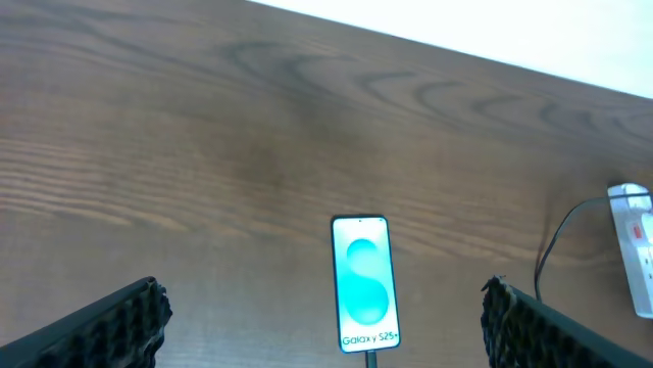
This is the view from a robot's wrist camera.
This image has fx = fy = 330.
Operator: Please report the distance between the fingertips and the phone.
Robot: 0.332 m
